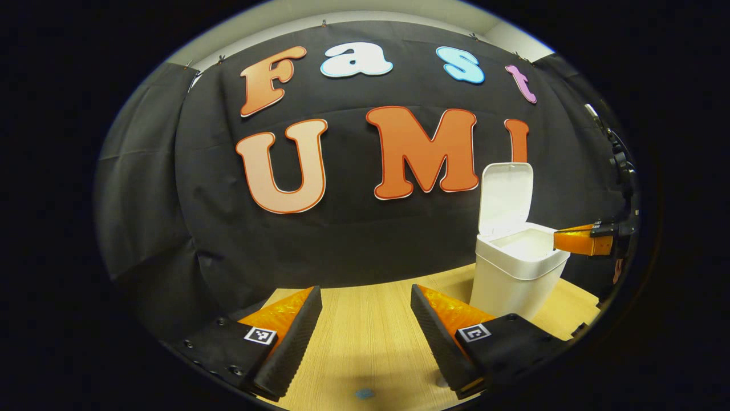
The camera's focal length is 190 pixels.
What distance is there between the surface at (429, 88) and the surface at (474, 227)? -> Just about 558 millimeters.
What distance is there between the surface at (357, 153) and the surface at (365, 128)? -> Just about 86 millimeters.
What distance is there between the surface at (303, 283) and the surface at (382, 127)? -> Just about 635 millimeters.
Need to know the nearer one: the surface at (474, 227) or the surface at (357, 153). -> The surface at (357, 153) is nearer the lens.
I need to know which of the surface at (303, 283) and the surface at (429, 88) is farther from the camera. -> Looks like the surface at (303, 283).
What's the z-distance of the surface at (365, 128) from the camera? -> 468 millimeters from the camera.
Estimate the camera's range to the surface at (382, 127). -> 465 millimeters.
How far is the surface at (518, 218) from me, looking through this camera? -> Close to 373 millimeters.
